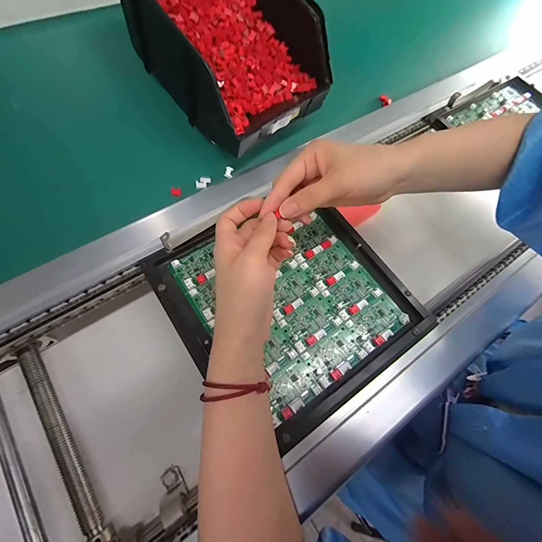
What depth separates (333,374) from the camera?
27.7cm

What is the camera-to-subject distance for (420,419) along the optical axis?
1.167 feet

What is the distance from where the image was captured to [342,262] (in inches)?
13.05

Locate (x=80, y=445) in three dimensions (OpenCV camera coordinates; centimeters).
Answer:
(-19.2, 17.6, 29.1)

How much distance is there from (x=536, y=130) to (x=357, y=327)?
235mm

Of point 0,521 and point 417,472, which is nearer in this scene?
point 0,521

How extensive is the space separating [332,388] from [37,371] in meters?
0.31

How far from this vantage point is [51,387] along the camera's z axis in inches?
12.22

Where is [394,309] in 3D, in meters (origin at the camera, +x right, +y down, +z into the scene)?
(0.133, 0.042, 0.313)

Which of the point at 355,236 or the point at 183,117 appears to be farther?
the point at 183,117

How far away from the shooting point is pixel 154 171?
0.38m

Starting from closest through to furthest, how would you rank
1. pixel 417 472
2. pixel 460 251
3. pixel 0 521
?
pixel 0 521, pixel 417 472, pixel 460 251

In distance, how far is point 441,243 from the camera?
1.528 feet

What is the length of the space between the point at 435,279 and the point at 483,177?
20.5 cm

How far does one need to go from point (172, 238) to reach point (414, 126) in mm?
391

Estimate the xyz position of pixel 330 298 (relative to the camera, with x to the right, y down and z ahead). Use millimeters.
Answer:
(64, 29, 313)

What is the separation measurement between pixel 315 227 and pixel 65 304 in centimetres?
27.7

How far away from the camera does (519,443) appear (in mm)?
194

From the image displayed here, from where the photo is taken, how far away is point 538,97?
1.496 feet

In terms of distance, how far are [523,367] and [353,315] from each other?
5.51 inches

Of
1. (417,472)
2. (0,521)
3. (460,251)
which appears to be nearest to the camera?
(0,521)

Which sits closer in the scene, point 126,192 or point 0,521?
point 0,521

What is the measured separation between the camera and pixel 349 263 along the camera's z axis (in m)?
0.33
